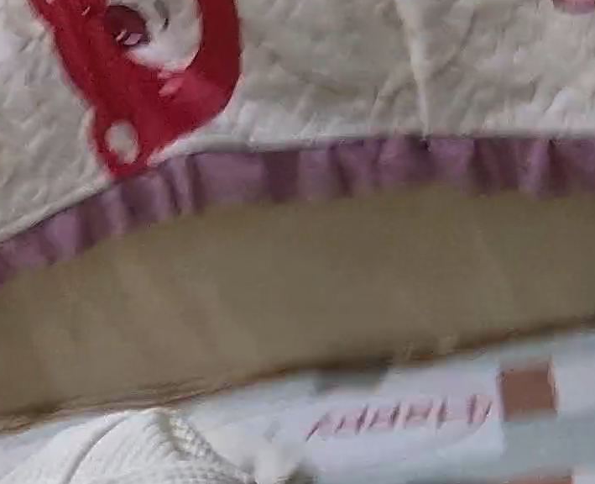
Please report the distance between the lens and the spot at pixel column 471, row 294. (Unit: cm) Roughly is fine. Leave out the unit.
52
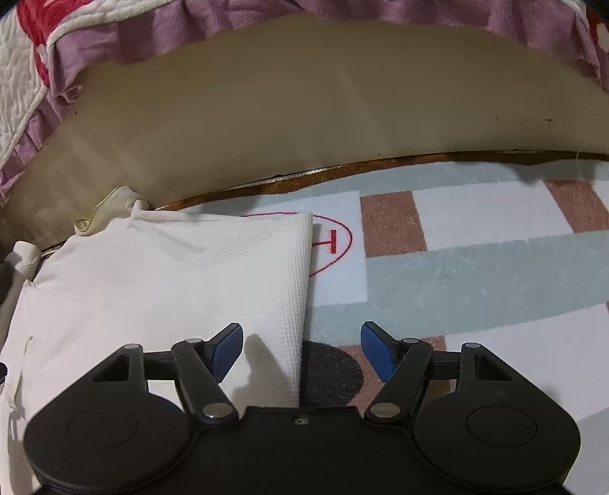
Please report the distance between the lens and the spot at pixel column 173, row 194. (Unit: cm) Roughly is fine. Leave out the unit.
31
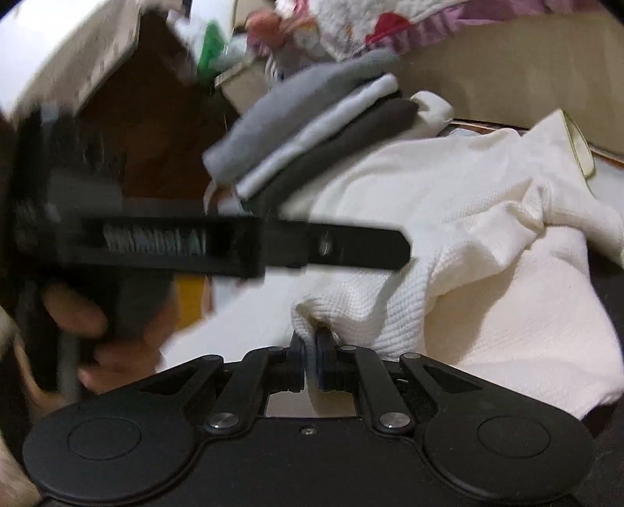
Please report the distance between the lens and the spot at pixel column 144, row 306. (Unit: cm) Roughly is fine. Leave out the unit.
12
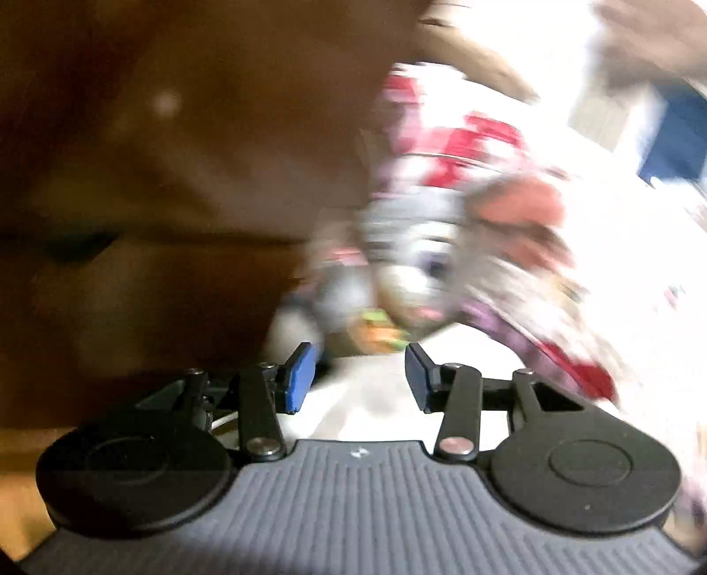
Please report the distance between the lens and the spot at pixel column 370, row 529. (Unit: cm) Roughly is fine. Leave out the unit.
4
